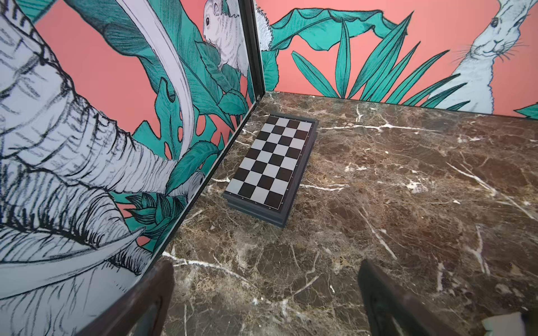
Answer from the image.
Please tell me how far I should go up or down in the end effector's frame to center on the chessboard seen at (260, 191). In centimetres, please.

down by 11.6cm

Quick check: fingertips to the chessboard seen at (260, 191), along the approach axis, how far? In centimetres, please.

23.0cm

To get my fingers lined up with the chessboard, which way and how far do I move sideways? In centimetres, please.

left by 0.2cm

